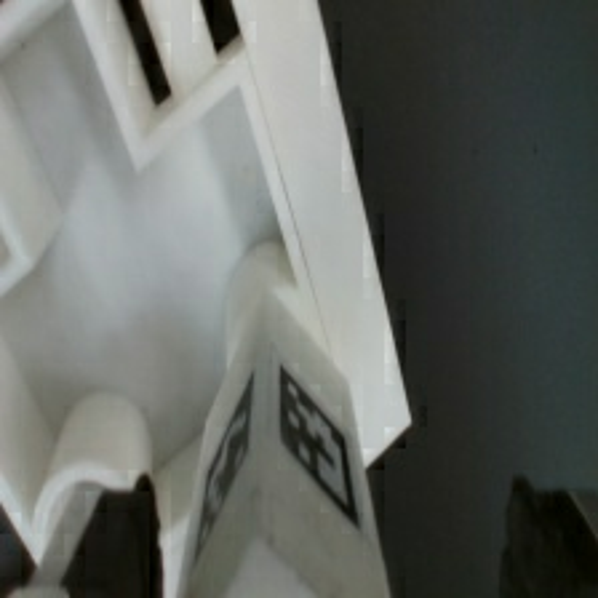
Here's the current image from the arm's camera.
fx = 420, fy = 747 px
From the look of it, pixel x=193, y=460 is 158 millimetres from the camera.
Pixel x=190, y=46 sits 123 millimetres from the camera.
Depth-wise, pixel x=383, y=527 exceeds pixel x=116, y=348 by 46 millimetres.
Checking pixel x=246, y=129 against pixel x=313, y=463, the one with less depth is pixel x=313, y=463.
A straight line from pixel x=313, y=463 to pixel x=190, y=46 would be 78 millimetres long.
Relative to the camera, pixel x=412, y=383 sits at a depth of 184 millimetres.
